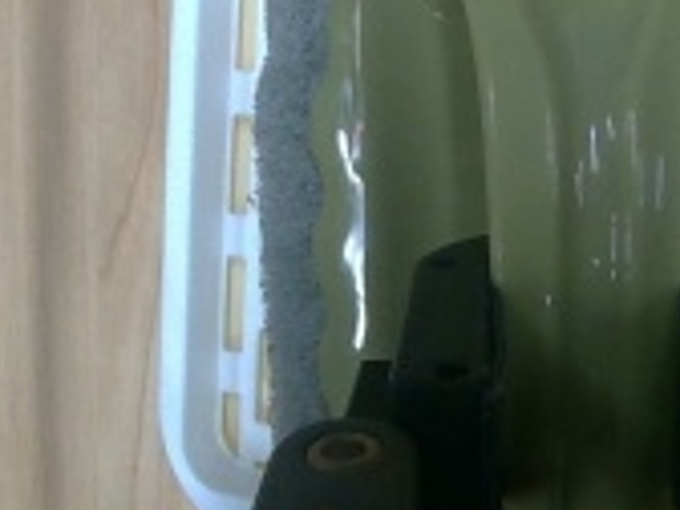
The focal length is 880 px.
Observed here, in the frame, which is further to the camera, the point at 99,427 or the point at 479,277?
the point at 99,427

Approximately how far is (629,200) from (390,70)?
34 millimetres

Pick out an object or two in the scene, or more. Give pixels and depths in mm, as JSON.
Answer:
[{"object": "white slotted holder", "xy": [208, 208], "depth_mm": 204}, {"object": "scrubber", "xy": [552, 46], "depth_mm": 90}]

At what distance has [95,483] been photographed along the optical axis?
24.7 cm

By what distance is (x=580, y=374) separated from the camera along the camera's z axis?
0.090 m

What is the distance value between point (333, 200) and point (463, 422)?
5.2 cm

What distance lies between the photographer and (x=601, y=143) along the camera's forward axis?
8.8 cm

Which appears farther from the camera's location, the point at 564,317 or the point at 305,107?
the point at 305,107

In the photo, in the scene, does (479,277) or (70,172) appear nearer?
(479,277)

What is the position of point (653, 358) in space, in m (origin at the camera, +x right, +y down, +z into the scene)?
(0.033, 0.011, 0.089)

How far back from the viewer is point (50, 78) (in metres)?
0.240

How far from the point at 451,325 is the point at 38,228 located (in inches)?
7.24

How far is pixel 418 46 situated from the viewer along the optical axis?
10.4cm

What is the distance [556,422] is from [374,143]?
4.2 cm

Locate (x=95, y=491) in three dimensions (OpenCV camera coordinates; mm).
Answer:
(-64, 64, 247)

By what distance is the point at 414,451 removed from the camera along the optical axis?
7.4 cm

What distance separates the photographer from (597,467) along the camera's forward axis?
0.295 ft

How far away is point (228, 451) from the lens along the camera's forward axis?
212mm
